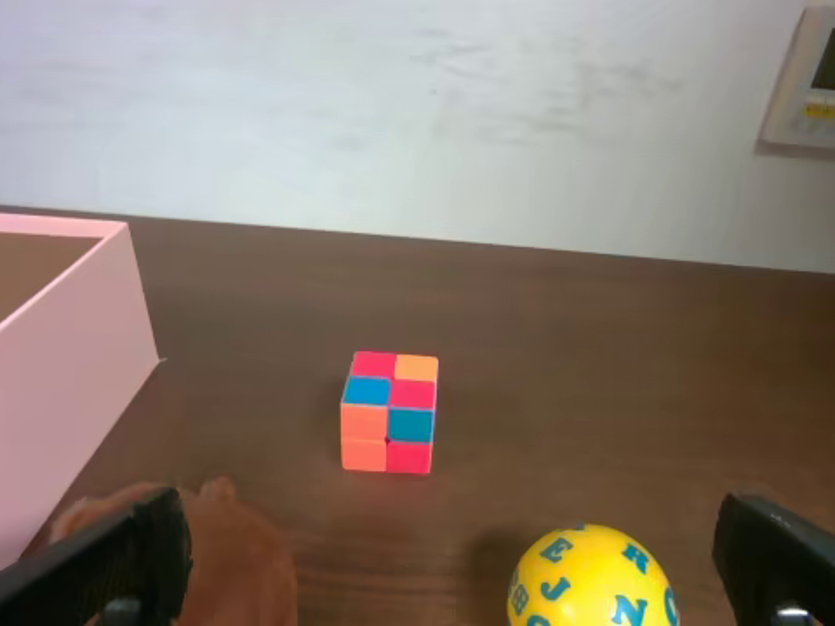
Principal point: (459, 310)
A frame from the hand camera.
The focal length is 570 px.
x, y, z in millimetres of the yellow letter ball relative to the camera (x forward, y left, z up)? 206, -48, -99
